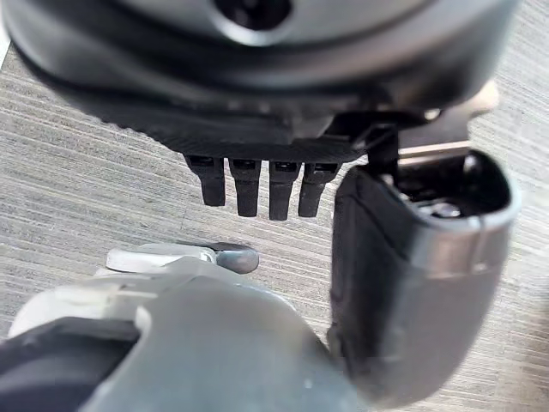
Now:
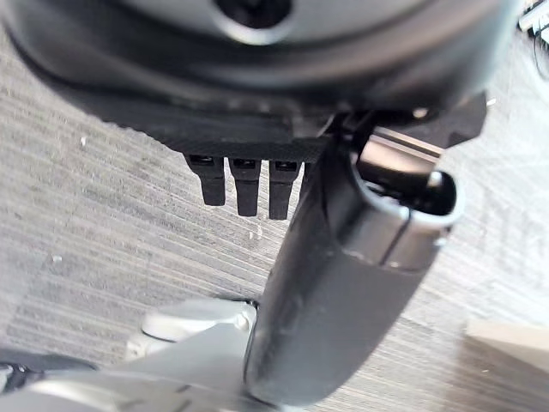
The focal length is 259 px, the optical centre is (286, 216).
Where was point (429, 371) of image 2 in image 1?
[513, 324]
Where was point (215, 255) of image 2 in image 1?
[305, 234]
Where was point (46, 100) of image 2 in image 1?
hidden
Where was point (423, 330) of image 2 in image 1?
[509, 286]
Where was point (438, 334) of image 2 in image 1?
[525, 289]
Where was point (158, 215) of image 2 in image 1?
hidden
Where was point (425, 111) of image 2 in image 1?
on the gripper
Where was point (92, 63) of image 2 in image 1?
on the gripper
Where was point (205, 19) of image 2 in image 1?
on the gripper
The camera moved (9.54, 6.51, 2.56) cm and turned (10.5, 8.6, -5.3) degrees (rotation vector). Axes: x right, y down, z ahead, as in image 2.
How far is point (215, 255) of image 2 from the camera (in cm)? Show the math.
Match in image 1: (305, 234)
Lens distortion: small
Without the rotation = (305, 234) rotated by (-10.5, -8.6, 5.3) degrees = (262, 283)
Shift in x = 262 - 215 = 47 px
Pixels from centre = 262 - 286 = -24 px
Depth = (focal length * move right - pixels from centre * move ahead) / shift = (259 * 9.54 - (-24) * 2.56) / 47 = (2470.86 - (-61.44)) / 47 = 2532.3 / 47 = 53.9 cm
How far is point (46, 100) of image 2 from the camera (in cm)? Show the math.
Match in image 1: hidden, so can't triangulate
Estimated depth ≈ 46.2 cm
